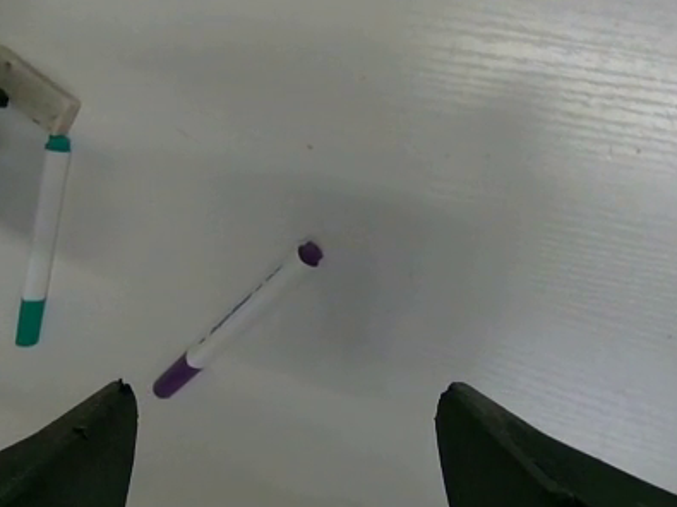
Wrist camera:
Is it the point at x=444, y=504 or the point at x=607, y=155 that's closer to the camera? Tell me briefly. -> Should be the point at x=607, y=155.
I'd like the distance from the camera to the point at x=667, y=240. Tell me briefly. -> 28.9 cm.
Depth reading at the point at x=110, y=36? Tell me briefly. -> Around 32.9 cm.
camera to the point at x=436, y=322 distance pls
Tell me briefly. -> I'd say 32.0 cm.
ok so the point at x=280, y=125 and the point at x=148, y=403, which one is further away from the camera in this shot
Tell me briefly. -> My answer is the point at x=148, y=403.
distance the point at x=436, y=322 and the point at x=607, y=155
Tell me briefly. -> I'd say 10.3 cm.
